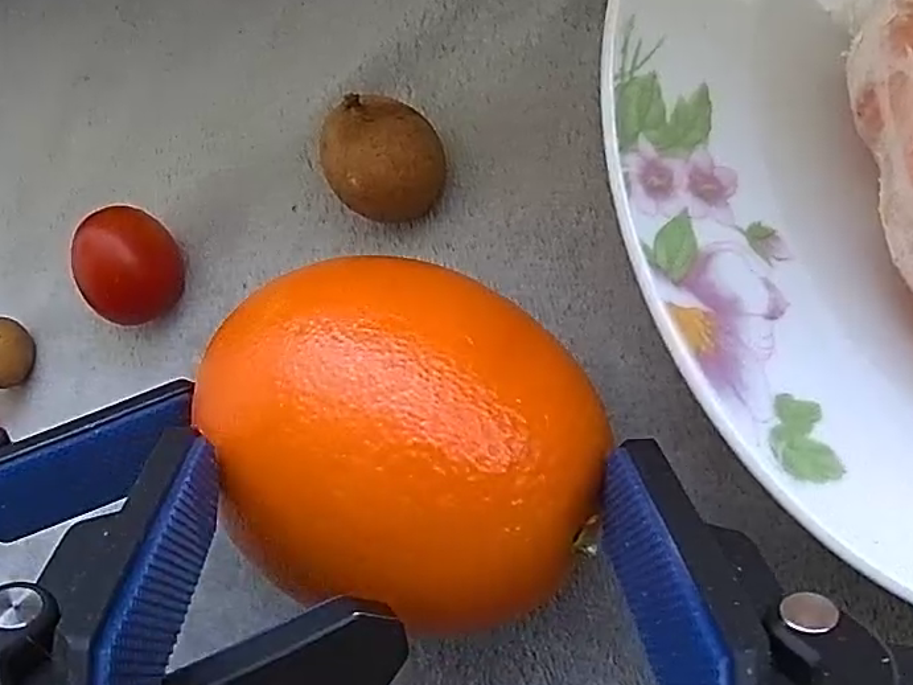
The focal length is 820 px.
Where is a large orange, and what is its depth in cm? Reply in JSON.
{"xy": [407, 438], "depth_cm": 11.1}
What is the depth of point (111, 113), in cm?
27.1
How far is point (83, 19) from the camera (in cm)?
30.2
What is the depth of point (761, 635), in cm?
7.2
